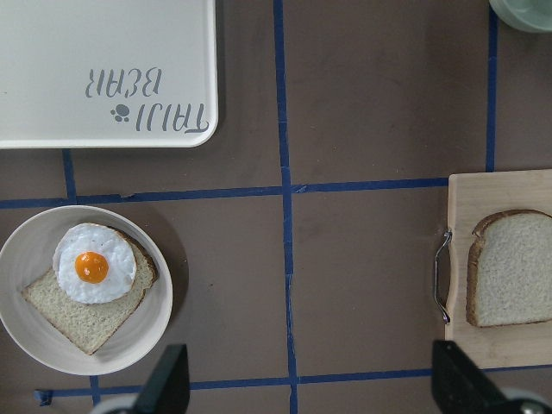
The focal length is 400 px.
1. If the end effector travels 20 centimetres straight along where it's pointed, does it stop short of the plate located at (28, 252)? Answer in JSON.
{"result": true}
2. Can you confirm the plate located at (28, 252) lies to the right of the end effector? Answer in JSON.
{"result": false}
